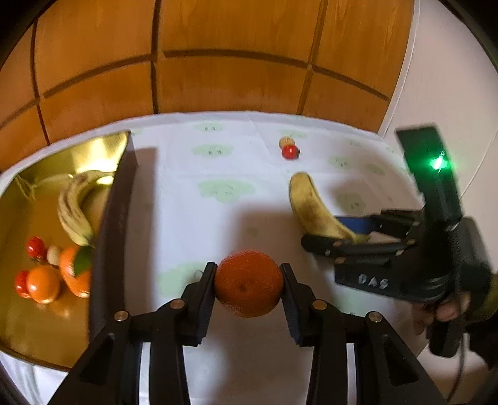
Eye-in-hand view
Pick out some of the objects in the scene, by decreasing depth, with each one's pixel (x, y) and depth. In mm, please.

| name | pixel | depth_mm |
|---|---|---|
| beige nut | [284, 141] | 310 |
| red cherry tomato | [289, 152] | 294 |

